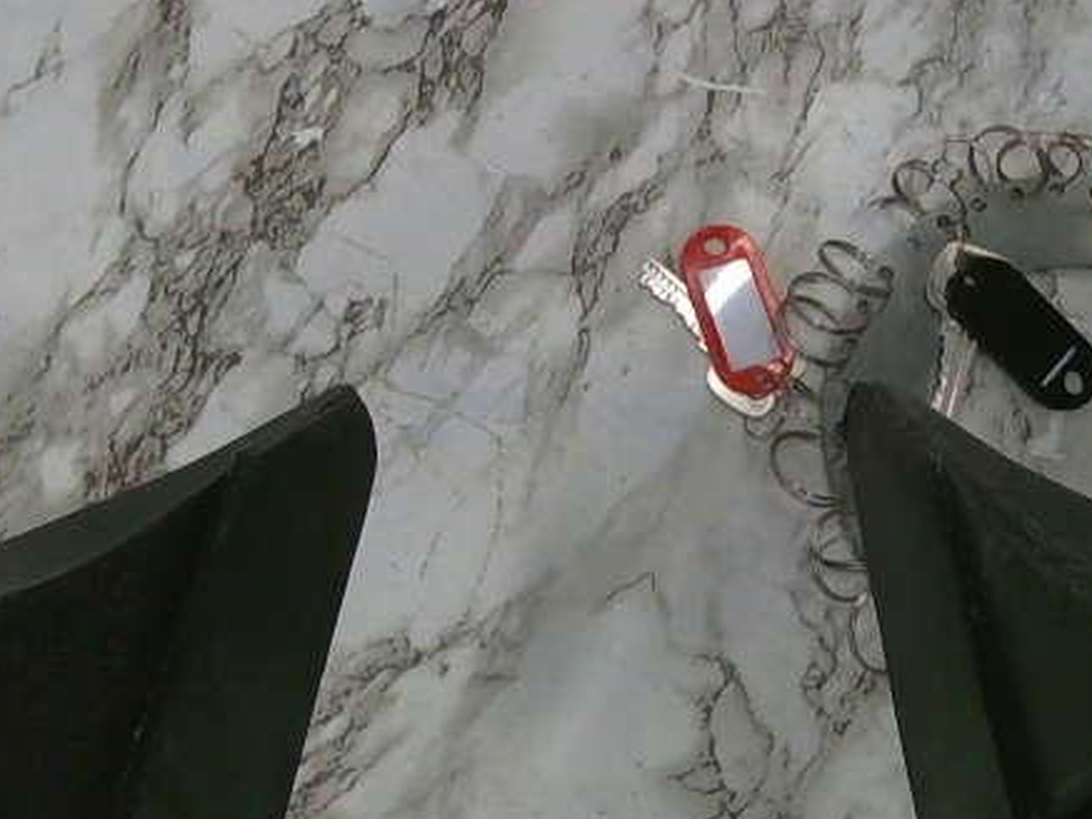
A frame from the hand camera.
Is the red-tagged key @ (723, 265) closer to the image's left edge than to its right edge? no
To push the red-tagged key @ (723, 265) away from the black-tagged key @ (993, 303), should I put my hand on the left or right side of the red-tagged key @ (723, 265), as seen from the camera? right
